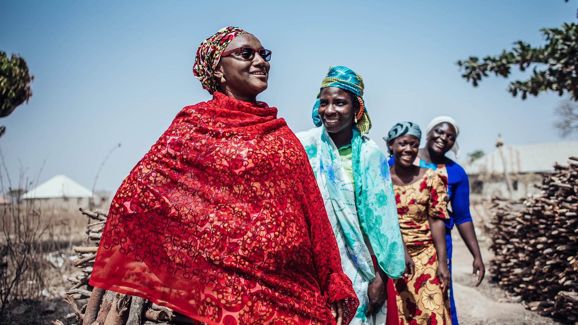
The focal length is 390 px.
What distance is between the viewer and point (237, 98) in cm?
228

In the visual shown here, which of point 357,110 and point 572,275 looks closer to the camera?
point 357,110

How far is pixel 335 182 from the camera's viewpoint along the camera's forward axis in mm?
3004

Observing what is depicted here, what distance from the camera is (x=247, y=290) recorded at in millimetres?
1878

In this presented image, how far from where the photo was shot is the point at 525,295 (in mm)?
6688

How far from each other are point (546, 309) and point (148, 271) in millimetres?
6241

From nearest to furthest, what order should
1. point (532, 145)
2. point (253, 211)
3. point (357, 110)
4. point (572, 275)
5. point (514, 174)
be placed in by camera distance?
point (253, 211) < point (357, 110) < point (572, 275) < point (514, 174) < point (532, 145)

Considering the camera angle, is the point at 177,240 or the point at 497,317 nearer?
the point at 177,240

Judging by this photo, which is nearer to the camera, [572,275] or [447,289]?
[447,289]

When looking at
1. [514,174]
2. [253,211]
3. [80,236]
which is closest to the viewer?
[253,211]

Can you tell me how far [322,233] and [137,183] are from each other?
3.36 feet

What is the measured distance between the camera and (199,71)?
2.43m

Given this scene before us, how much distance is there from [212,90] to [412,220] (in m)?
2.20

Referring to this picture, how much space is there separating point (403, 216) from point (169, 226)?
7.55 feet

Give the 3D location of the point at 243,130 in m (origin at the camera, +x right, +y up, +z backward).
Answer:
(-0.24, 0.17, -2.08)

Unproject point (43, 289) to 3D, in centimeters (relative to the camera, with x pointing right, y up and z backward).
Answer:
(-336, -173, -540)

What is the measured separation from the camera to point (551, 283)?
5992mm

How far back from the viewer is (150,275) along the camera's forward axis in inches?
78.0

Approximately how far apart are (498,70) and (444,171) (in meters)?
2.51

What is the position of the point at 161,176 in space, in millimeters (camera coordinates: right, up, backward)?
(-656, -70, -2027)

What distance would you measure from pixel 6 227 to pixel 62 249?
18.8 ft

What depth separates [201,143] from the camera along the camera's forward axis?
2039 mm

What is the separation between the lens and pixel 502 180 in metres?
34.9
